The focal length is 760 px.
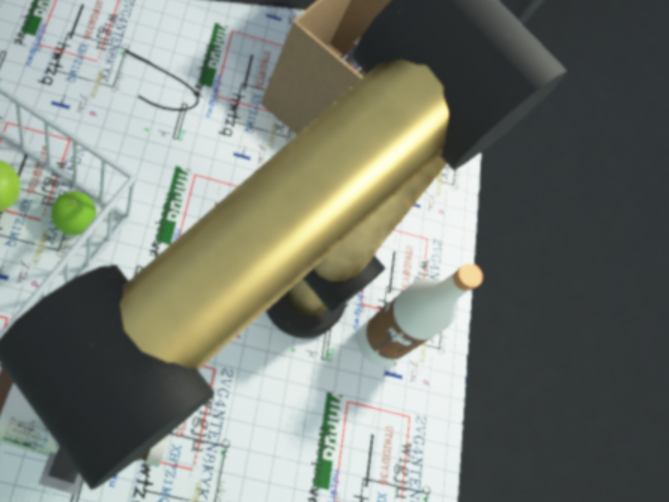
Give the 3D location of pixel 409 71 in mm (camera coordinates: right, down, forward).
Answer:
(48, -115, 492)

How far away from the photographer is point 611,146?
8.369 ft

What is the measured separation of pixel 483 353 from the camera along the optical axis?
2114mm

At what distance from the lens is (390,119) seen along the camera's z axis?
19.02 inches

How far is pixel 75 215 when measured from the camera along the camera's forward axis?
106.3 cm

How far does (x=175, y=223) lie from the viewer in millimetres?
1168

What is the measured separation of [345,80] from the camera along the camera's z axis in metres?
1.130

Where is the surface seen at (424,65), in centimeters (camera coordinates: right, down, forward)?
(5.7, -11.8, 49.1)

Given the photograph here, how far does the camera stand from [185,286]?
456 mm

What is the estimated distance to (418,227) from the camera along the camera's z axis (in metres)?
1.303

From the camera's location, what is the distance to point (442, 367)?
121.7 centimetres

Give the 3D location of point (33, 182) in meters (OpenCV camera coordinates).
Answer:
(-0.458, -0.104, 1.121)

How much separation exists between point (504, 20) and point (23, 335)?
1.171ft
